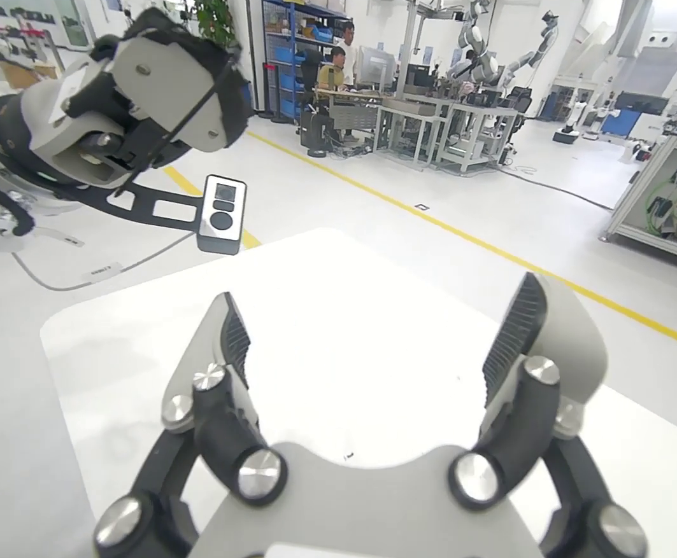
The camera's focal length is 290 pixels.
range the tabletop at 350,291 to the spot at 503,136 (meters) ... 4.49
the spot at 472,147 to the spot at 215,60 dist (meters) ... 4.11
closer one (the spot at 458,6, the tabletop at 350,291) ... tabletop at 350,291
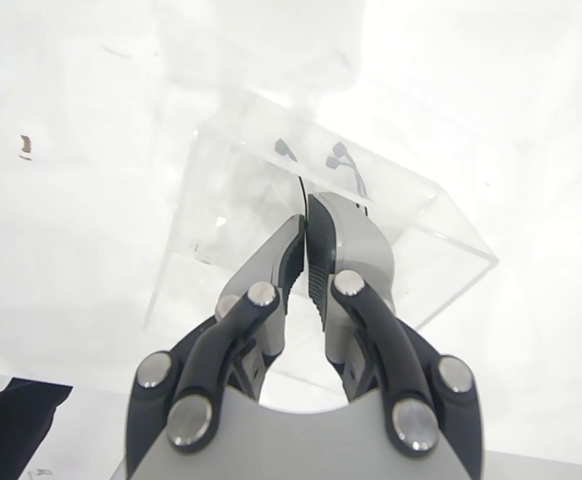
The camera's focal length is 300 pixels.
range the spot at 108,16 to the spot at 81,372 (meters) ... 0.25
the spot at 266,18 to the spot at 374,69 dist (meters) ... 0.04
closer one (the spot at 266,18, the spot at 408,389) ... spot at 408,389
